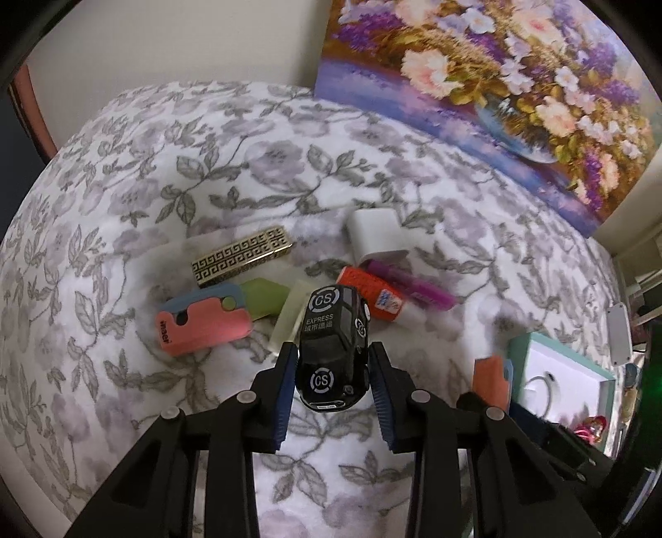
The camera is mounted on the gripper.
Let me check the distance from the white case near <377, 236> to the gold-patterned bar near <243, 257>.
about 10.5 cm

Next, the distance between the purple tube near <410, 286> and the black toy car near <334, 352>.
about 11.5 cm

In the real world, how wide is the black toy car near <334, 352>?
about 3.1 cm

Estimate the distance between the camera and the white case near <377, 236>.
about 19.6 cm

